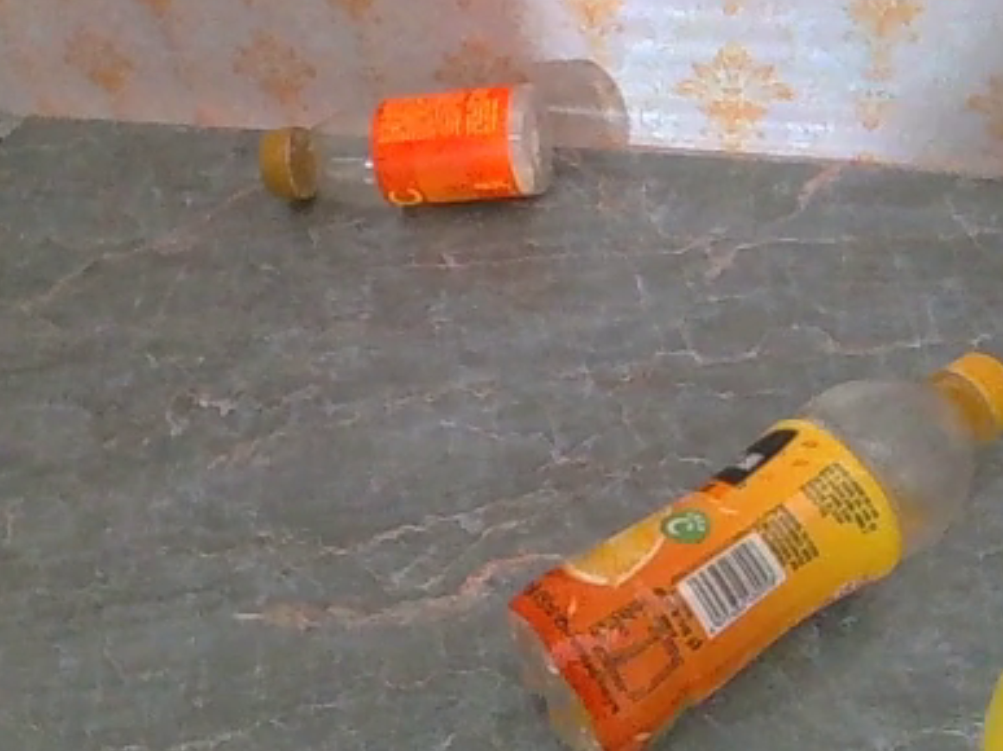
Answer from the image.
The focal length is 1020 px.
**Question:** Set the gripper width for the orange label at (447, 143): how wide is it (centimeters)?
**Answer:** About 7.0cm, judging by the image.

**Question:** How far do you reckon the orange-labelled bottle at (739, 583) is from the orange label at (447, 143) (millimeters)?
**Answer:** 282mm or so.

